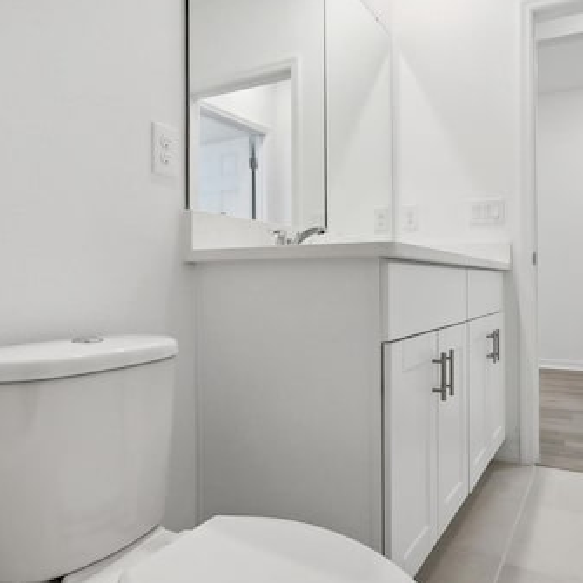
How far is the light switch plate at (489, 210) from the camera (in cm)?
226.8
